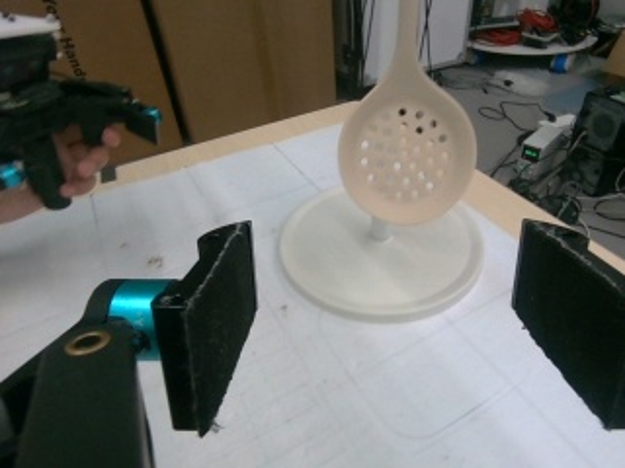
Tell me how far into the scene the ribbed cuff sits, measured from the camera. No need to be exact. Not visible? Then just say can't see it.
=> can't see it
Does the gap between the lens and the spot at 278,102 exceed 30 inches?
=> Yes.
what depth is the spot at 495,164 at
No need to be exact.
=> 68 inches.
Where in the image can you see the spoon? Not visible? Then just say can't see it.
=> 405,141
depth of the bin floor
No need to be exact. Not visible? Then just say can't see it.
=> can't see it
